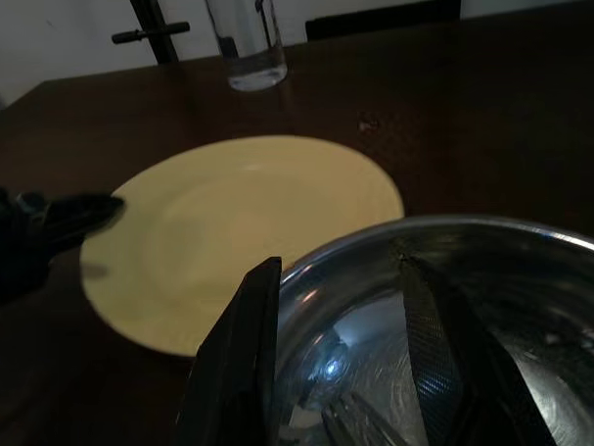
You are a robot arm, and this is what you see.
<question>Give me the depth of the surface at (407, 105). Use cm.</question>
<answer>36.4 cm from the camera.</answer>
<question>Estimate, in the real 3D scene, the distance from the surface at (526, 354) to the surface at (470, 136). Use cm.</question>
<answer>Straight line: 19.8 cm.</answer>
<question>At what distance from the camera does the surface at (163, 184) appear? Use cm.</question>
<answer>Maybe 31.4 cm.</answer>
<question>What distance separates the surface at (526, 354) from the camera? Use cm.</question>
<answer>It's about 15.6 cm away.</answer>
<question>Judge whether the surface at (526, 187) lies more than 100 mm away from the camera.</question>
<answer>yes</answer>
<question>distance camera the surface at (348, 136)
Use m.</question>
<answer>It's roughly 0.342 m from the lens.</answer>
